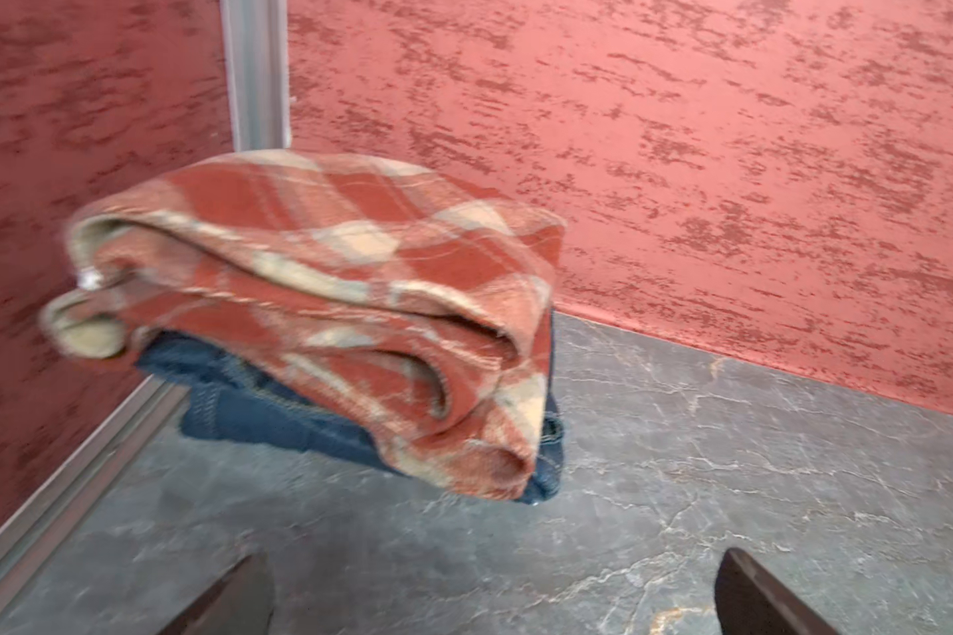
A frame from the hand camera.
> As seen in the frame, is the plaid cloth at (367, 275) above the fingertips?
Yes.
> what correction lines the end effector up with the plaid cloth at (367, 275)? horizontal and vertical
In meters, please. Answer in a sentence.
It needs 0.049 metres left and 0.022 metres up.
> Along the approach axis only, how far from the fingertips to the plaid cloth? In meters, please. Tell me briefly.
Approx. 0.109 metres.
